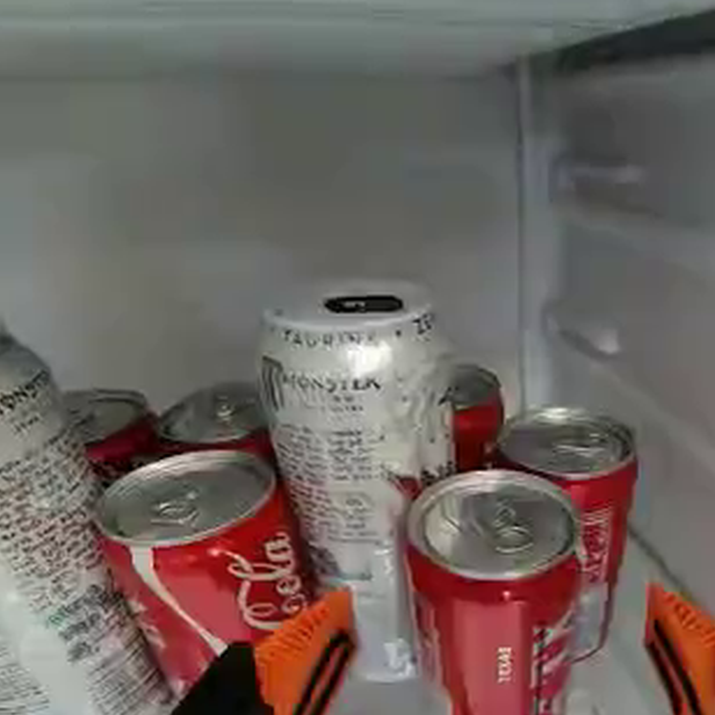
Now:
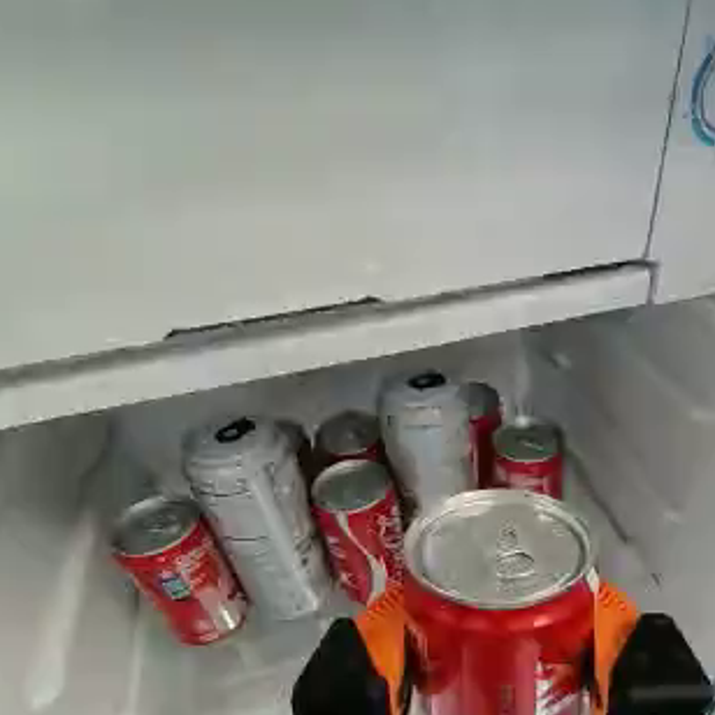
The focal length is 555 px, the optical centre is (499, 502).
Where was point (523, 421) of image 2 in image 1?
[549, 414]
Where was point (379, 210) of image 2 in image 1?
out of view
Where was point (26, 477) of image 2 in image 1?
out of view
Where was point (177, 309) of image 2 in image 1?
out of view
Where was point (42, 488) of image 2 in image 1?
out of view
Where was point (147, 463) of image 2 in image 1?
out of view
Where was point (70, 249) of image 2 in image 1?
out of view
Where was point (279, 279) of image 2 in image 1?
out of view
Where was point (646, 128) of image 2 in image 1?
out of view
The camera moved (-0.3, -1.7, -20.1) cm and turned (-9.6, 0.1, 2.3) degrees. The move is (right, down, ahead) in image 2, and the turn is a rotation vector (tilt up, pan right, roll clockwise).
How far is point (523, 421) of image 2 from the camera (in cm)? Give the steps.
Same point in image 1: (549, 414)
Lens distortion: small
With the camera's turn undone = (549, 414) rotated by (9.6, -0.1, -2.3) degrees = (544, 313)
Parallax in y = 313 - 421 = -108 px
Pixels from centre = 313 - 502 = -189 px
Depth = (focal length · move down - pixels from centre · move ahead) / parallax = (555 · (-1.7) - (-189) · (-20.1)) / (-108) = (-943.5 - 3798.9) / (-108) = -4742.4 / (-108) = 43.9 cm
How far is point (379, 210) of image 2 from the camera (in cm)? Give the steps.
Same point in image 1: out of view, so can't triangulate
Estimated depth ≈ 20.4 cm
